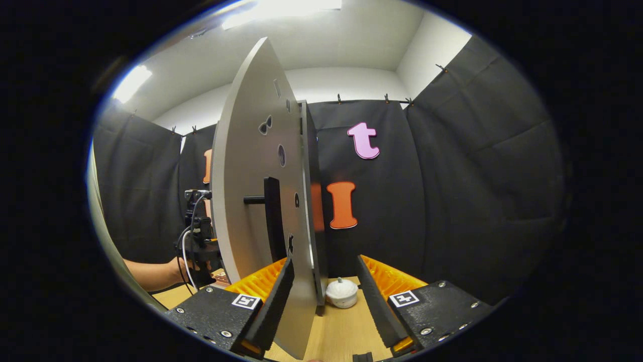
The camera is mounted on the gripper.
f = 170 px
At what distance from the camera does the pale door appear in millimetres? It may not be in the frame, in which case answer N/A.
Answer: 141
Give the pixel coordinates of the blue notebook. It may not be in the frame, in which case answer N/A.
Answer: N/A
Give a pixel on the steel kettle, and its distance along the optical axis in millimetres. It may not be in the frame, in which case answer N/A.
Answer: N/A
Which is at less depth: the surface at column 219, row 183 or the small white lidded pot? It may not be in the frame, in which case answer N/A.
Answer: surface at column 219, row 183
